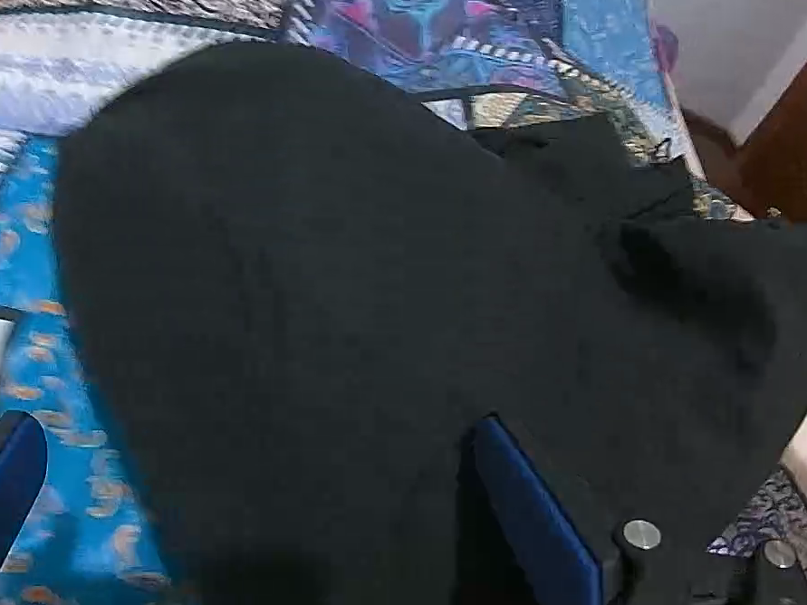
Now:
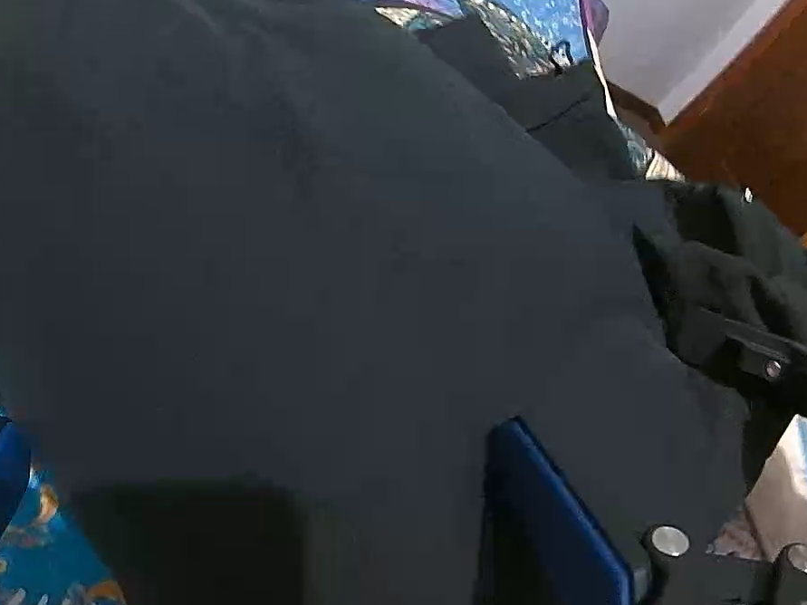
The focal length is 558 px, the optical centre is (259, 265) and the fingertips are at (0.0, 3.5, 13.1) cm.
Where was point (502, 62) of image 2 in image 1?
[615, 162]
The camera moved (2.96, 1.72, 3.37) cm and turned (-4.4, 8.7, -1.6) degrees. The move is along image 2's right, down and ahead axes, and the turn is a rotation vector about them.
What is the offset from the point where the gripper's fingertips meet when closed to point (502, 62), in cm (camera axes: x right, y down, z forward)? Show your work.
Match in image 1: (615, 162)
Lens distortion: too large to triangulate
Estimated depth ≈ 24.8 cm
Right of the camera ≈ 12.2 cm
Down from the camera ≈ -10.2 cm
From the fingertips = (right, down, depth) − fingertips = (12.2, -10.2, 24.8) − (0.0, 3.5, 13.1) = (12.2, -13.7, 11.7) cm
Between the fingers? no
